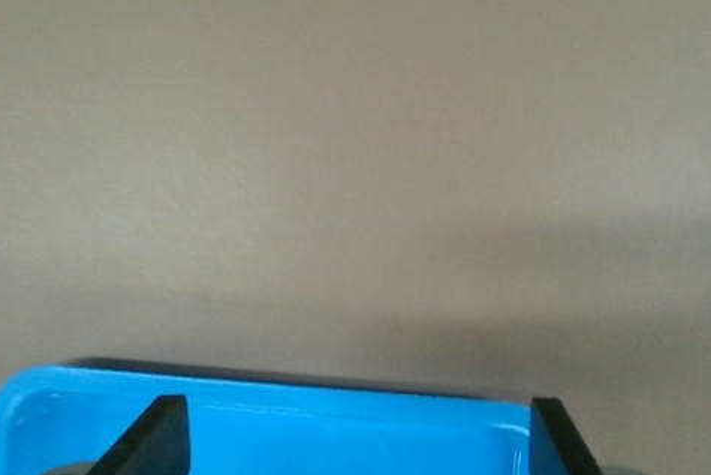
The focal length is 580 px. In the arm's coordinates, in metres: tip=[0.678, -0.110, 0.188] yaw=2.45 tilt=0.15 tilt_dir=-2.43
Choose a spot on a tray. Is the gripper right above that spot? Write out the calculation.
Tray: at (258, 459)
Spot straight below the gripper: (372, 330)
Gap right in the picture ≈ -0.071 m
Gap up in the picture ≈ -0.077 m
Picture right, in the arm's axes = (cos(yaw), sin(yaw)) = (cos(2.45), sin(2.45)) = (-0.770, 0.638)
Picture up, in the arm's axes = (-sin(yaw), cos(yaw)) = (-0.638, -0.770)
Move = gap right × picture right + gap up × picture up = -0.071 × (-0.770, 0.638) + (-0.077) × (-0.638, -0.770) = (0.104, 0.014) m
Goal = tip + move = (0.678, -0.110) + (0.104, 0.014) = (0.782, -0.096) m
Distance to move = √(0.104² + 0.014²) = 0.105 m
Lined up (within 0.02 m)? 0.105 ≥ 0.02, so no
